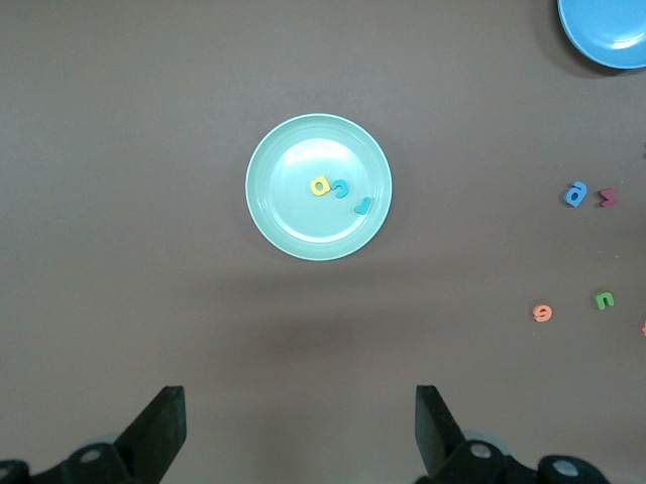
How far must the jaws travel forward to reach the level of the pale mint-green plate at pixel <310, 226>? Answer: 39.7 centimeters
